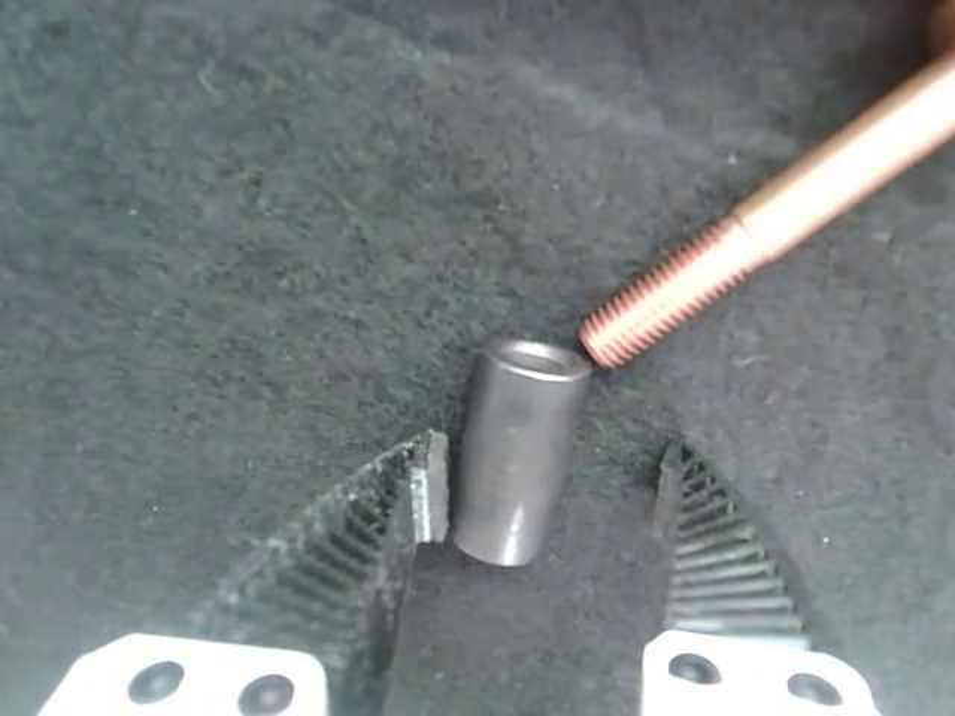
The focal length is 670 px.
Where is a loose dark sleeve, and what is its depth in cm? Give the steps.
Pixel: (520, 448)
Edge pixels: (481, 562), (541, 343)
Size in the image = sqrt((541 - 481)^2 + (562 - 343)^2) = 227 px
Physical size ≈ 3.9 cm
Depth = focal length * physical size / size in the image = 670 * 3.9 / 227 = 11.5 cm
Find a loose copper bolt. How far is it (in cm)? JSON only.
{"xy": [754, 239], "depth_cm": 10.3}
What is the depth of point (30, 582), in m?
0.137
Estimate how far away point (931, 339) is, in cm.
11.4
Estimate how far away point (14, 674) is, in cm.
14.5
